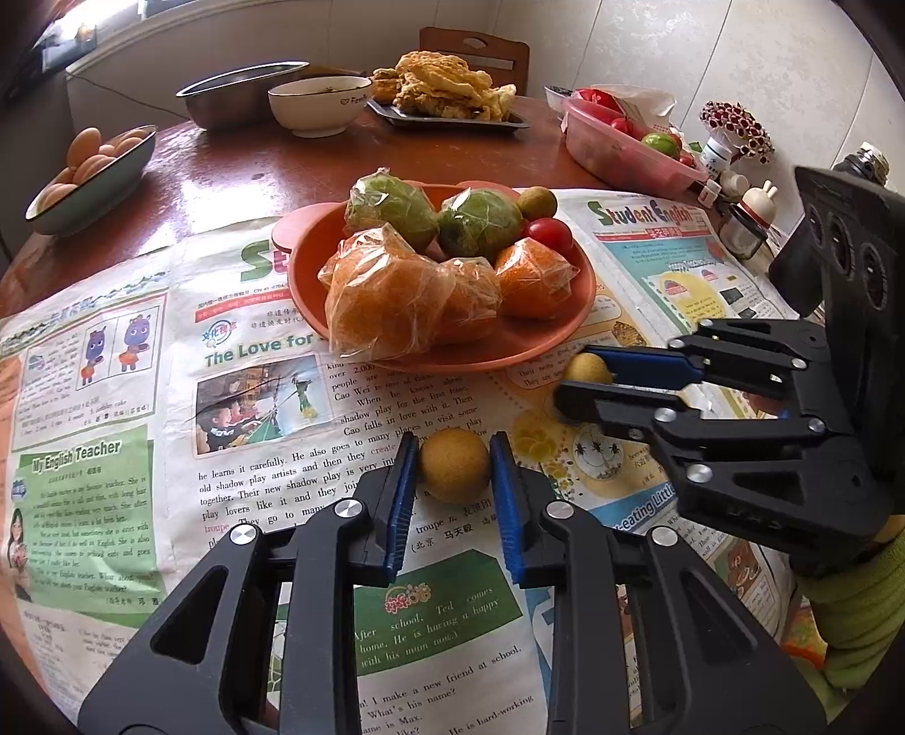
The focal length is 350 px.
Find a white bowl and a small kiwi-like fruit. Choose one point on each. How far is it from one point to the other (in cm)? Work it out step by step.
White bowl: pixel (322, 106), depth ≈ 25.2 cm
Small kiwi-like fruit: pixel (453, 458), depth ≈ 10.9 cm
Difference in the image plane ≈ 30.5 cm
Depth difference = 25.2 - 10.9 = 14.3 cm
Total distance = √(difference in the image plane² + depth difference²) = √(30.5² + 14.3²) = 33.7 cm
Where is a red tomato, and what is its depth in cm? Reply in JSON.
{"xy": [548, 230], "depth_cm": 17.6}
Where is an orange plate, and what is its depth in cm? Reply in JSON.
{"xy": [312, 230], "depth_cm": 15.6}
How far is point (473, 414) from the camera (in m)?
0.14
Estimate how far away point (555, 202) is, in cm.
18.6
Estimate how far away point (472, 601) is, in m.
0.10
